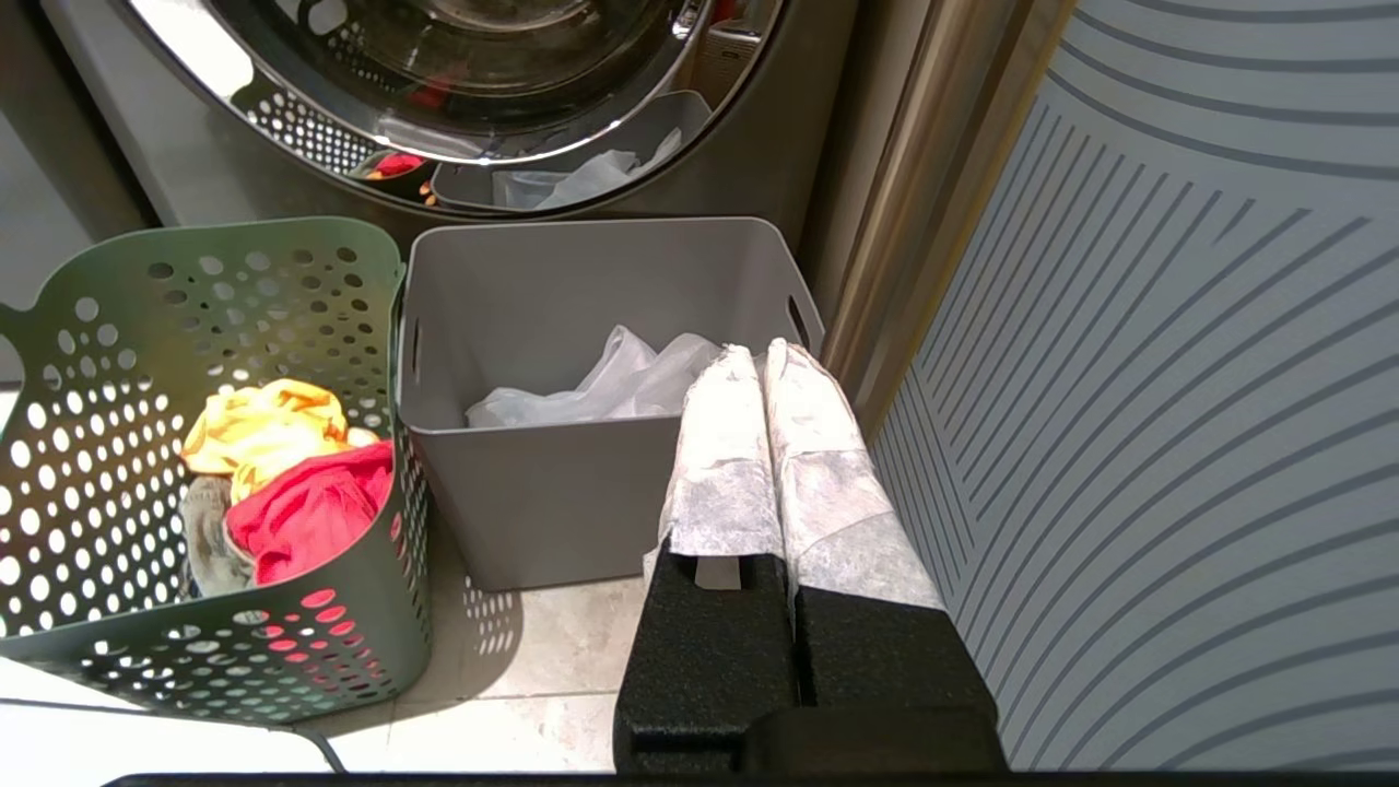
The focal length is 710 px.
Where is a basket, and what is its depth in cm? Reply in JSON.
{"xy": [220, 296], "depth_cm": 66.6}
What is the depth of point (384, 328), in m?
0.72
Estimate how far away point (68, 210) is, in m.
0.69
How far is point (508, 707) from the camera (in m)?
0.65
